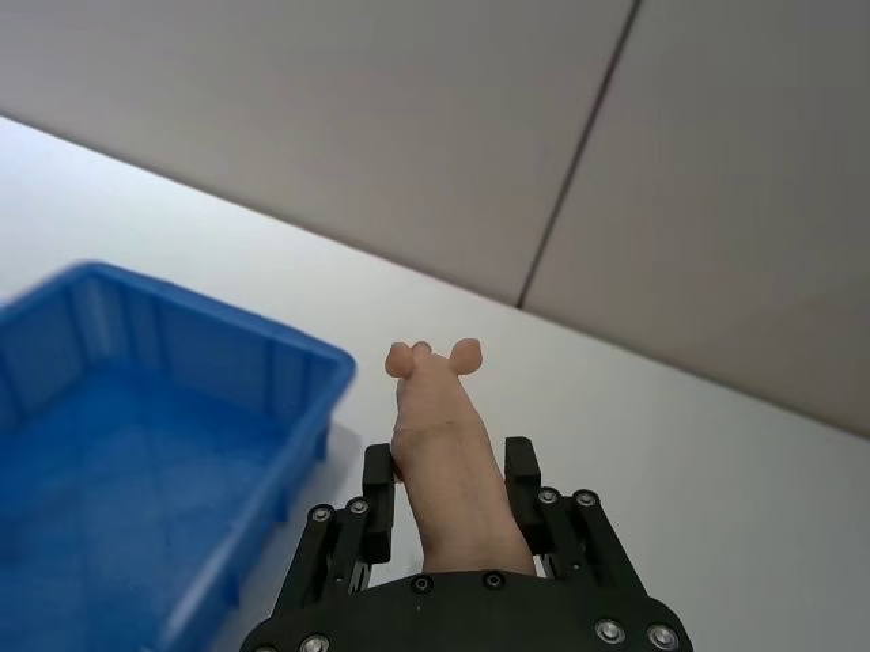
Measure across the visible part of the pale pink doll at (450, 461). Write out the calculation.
Actual span ≈ 2.9 cm
Opposite edges: (399, 474), (492, 451)
Apparent span = √((492 - 399)² + (474 - 451)²) = 96 px
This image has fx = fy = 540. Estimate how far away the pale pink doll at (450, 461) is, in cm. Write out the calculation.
Depth = focal length × actual span / apparent span = 540 × 2.9 / 96 = 16.3 cm
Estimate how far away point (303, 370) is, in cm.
31.0
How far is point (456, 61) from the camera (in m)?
0.421
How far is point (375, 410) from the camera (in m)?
0.378
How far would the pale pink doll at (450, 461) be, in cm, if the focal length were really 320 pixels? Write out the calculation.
Depth = focal length × actual span / apparent span = 320 × 2.9 / 96 = 9.7 cm
